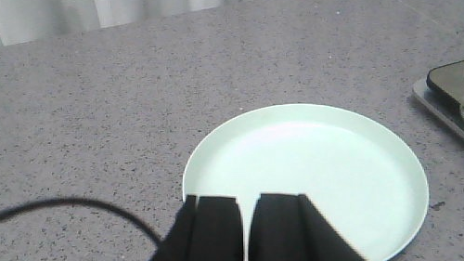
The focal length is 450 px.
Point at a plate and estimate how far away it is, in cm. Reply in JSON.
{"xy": [362, 176], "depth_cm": 36.4}
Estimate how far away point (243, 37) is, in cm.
57.9
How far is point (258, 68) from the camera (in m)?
0.516
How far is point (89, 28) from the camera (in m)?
0.659
